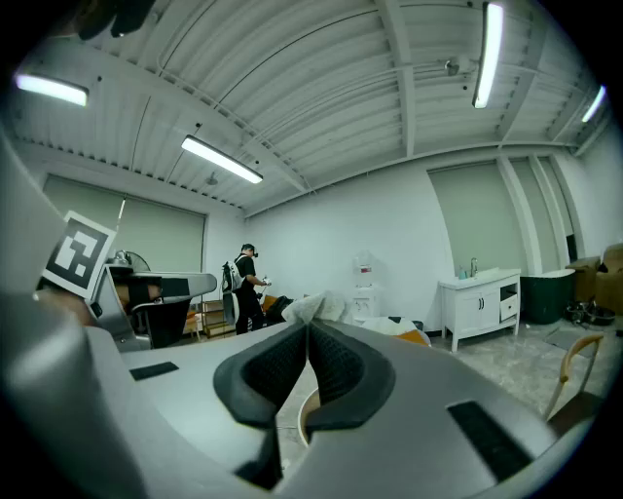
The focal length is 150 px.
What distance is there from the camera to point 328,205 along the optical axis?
2.600 meters

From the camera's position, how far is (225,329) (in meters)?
2.402

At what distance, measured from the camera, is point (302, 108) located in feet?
4.205

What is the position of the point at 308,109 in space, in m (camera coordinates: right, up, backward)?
(-0.009, 1.511, -1.288)

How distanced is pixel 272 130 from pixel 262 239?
2297 millimetres

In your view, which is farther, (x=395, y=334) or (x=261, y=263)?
(x=261, y=263)

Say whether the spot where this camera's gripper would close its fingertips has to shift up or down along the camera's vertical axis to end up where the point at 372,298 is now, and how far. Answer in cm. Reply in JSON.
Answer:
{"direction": "down", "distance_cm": 61.1}

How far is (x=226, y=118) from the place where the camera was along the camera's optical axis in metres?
1.230

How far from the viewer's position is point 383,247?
204.1 cm

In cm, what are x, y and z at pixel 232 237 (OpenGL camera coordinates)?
(-180.5, 19.4, -322.6)

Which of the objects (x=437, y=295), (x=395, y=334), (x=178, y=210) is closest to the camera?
(x=395, y=334)

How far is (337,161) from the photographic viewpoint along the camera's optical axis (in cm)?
221.7

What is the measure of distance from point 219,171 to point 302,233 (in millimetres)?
1844

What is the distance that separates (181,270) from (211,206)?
4.897 ft

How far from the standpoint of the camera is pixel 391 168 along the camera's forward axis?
2.107 metres

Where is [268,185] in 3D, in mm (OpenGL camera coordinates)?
(-804, 1183, -2731)

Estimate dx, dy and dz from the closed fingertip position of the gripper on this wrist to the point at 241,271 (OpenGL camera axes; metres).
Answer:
(-0.904, -0.299, -1.776)

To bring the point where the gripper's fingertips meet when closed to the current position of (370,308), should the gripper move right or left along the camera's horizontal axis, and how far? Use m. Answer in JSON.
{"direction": "right", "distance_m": 0.782}

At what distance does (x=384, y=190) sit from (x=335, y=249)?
125.0 cm

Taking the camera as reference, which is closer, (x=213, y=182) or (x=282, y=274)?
(x=213, y=182)

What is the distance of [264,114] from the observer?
4.289 feet

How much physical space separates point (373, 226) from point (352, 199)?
599 mm

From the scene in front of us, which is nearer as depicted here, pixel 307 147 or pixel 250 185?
pixel 307 147

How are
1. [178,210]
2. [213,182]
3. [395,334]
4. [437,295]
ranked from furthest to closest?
[178,210]
[213,182]
[437,295]
[395,334]

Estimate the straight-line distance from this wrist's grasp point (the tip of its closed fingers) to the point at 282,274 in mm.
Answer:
2861

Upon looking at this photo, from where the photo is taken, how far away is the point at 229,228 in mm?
3187

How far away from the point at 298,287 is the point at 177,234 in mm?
2625
